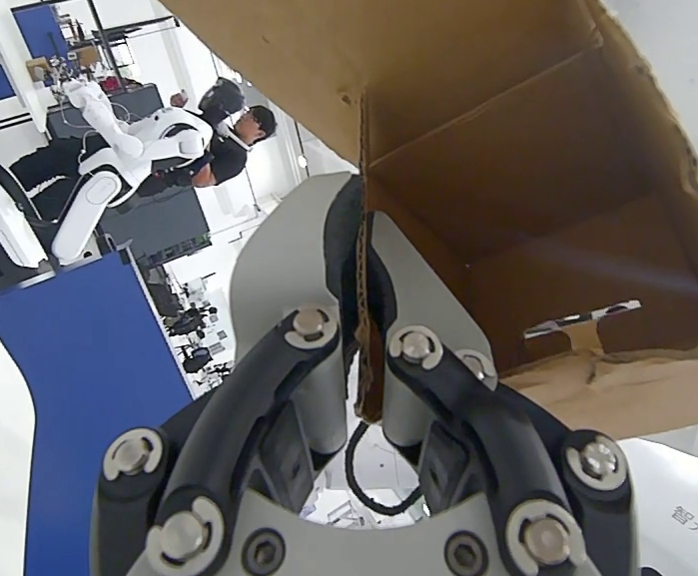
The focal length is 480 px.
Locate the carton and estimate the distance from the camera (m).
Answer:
[459,11], 0.100 m

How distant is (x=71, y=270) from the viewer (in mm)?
931

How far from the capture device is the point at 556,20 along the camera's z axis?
10.2 centimetres

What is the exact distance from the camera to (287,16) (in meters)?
0.103

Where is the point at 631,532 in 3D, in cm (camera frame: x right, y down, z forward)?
(3.8, 3.3, 6.7)

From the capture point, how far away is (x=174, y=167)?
238.5 cm

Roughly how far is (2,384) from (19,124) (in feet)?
12.788

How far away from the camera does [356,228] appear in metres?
0.118

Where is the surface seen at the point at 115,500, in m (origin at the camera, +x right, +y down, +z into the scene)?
(-0.033, 0.030, 0.071)

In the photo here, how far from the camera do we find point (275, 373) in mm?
84

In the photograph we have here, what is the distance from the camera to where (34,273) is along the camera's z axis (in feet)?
6.894

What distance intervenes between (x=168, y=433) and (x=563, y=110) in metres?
0.124

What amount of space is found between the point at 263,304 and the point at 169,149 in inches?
93.22

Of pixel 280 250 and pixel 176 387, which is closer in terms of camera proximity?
pixel 280 250

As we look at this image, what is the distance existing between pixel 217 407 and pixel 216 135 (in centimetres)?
267.5

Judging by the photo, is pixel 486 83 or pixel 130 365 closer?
pixel 486 83

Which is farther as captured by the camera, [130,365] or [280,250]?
[130,365]

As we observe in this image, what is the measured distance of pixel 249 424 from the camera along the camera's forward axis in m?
0.078
